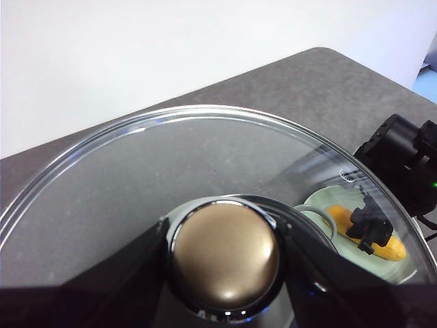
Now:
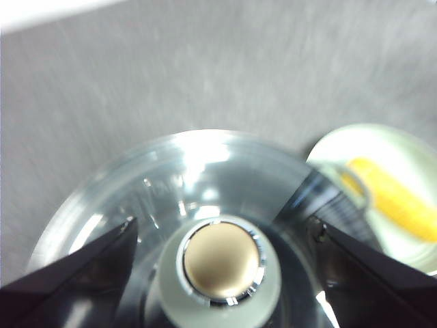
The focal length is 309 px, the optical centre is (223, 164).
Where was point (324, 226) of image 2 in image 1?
on the gripper
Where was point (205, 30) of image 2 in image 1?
hidden
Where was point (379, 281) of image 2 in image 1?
on the gripper
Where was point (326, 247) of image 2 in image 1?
on the gripper
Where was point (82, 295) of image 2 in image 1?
on the gripper
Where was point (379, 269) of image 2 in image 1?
on the gripper
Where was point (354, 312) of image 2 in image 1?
on the gripper
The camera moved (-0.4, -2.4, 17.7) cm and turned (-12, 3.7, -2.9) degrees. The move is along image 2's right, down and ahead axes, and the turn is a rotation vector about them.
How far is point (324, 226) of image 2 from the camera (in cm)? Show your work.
Match in image 1: it moves with the camera, so can't triangulate
Depth by eye: about 11.7 cm
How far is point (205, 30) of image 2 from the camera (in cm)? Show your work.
Match in image 1: hidden, so can't triangulate
Depth by eye: about 57.6 cm
